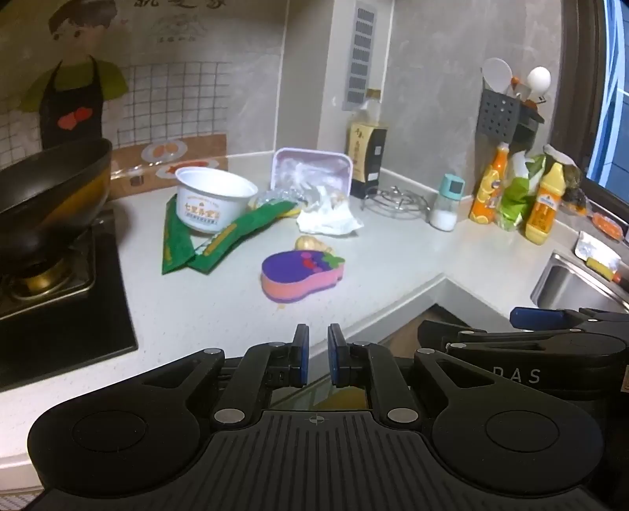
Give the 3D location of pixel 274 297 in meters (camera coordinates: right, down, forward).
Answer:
(-0.047, 0.045, 0.358)

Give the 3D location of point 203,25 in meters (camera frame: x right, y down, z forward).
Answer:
(-0.259, -0.553, 0.499)

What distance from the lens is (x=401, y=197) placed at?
70.0cm

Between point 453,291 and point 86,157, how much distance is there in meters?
0.663

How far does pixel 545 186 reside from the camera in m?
0.563

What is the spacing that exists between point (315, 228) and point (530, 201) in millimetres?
603

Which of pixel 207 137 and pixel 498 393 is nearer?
pixel 498 393

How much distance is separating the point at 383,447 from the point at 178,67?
0.755 metres

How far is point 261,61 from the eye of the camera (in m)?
0.640

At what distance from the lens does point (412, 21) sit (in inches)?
20.77

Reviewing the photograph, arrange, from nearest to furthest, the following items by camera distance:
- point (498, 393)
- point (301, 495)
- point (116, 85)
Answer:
point (301, 495) → point (498, 393) → point (116, 85)

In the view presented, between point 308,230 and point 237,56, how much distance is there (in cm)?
49.7

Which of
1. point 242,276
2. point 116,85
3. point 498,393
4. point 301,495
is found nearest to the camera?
point 301,495

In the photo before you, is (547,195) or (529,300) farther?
(547,195)

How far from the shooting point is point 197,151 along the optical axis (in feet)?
2.201

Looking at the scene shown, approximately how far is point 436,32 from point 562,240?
2.272 ft

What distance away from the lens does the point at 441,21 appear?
0.473 meters

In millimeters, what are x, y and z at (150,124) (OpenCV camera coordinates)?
(-381, -316, 563)

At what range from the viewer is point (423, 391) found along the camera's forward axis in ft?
0.260

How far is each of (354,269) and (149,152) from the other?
547 mm

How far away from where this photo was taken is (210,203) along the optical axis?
42.5cm

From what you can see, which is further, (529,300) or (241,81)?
(241,81)

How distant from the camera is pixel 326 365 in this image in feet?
1.050
